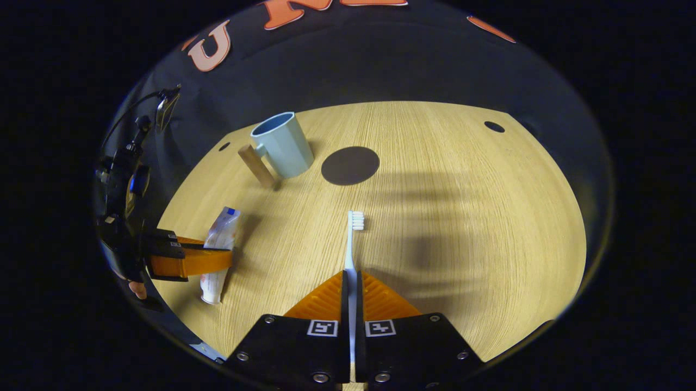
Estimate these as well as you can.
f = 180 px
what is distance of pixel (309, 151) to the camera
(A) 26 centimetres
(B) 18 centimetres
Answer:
A
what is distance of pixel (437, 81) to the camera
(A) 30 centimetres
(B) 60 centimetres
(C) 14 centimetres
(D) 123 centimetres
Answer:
A
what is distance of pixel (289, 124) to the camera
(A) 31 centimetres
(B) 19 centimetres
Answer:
B
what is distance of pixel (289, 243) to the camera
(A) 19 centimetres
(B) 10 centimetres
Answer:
A
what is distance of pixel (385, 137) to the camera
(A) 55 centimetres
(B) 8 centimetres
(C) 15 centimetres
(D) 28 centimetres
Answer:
D
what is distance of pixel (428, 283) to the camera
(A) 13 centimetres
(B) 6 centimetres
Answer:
A
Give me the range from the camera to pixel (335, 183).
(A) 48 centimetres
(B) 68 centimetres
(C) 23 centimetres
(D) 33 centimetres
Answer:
C
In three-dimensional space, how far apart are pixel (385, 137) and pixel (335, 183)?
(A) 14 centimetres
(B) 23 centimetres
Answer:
A
